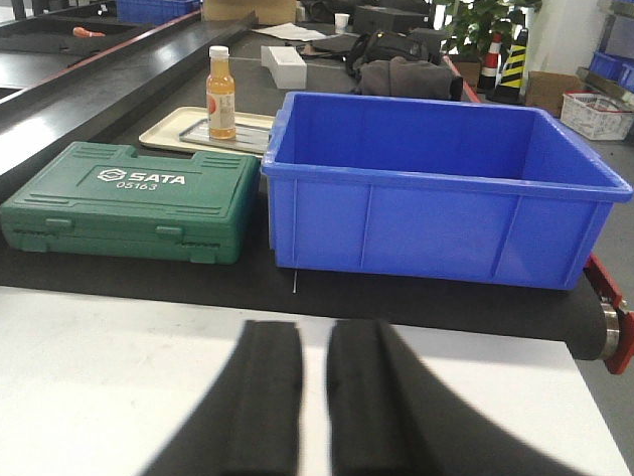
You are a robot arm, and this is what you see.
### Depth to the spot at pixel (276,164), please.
64.1 centimeters

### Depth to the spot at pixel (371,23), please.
224.1 centimeters

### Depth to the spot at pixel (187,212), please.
71.6 centimeters

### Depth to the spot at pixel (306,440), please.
54.4 centimeters

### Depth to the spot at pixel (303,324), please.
69.7 centimeters

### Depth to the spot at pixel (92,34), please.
241.5 centimeters

